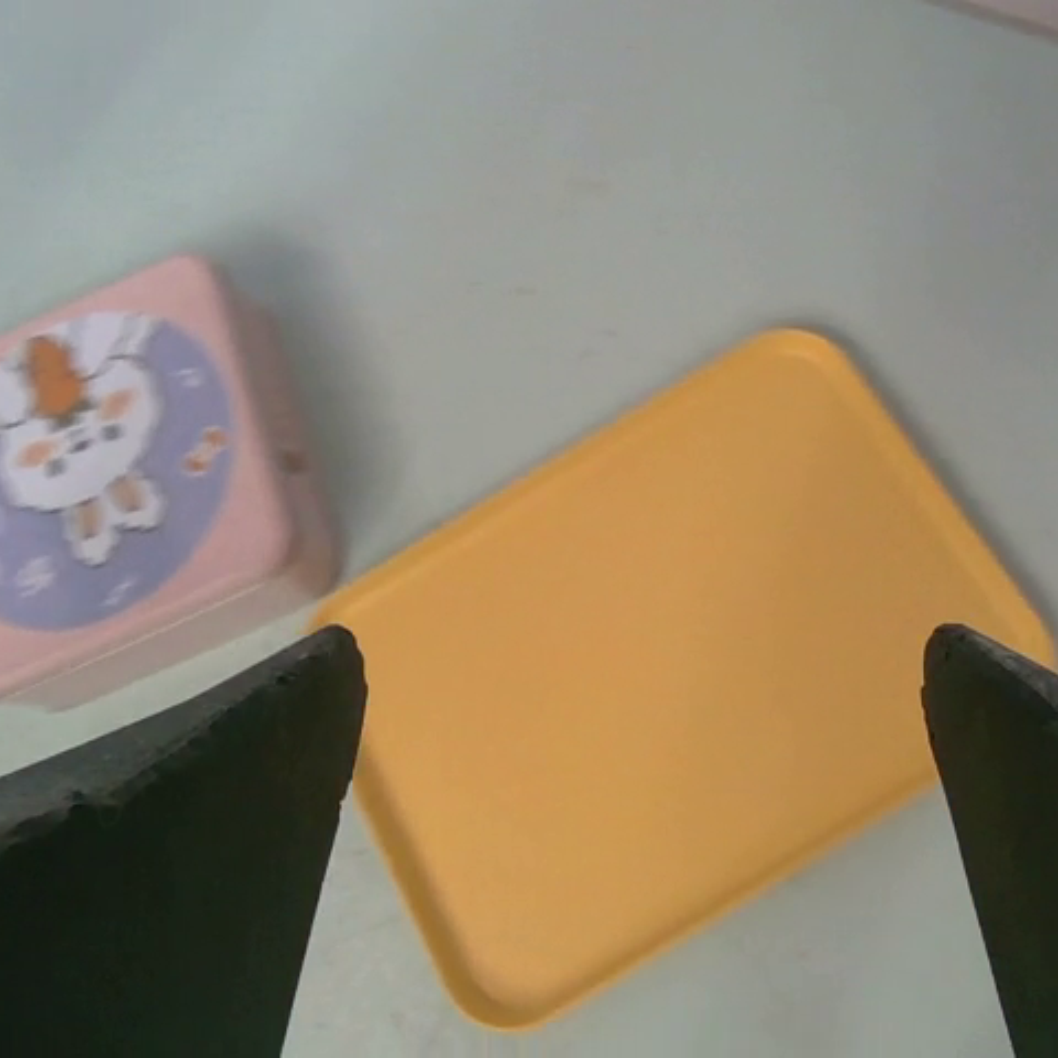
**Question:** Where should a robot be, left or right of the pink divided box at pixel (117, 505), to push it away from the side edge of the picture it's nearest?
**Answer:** left

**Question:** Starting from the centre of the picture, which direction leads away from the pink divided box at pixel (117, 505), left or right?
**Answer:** right

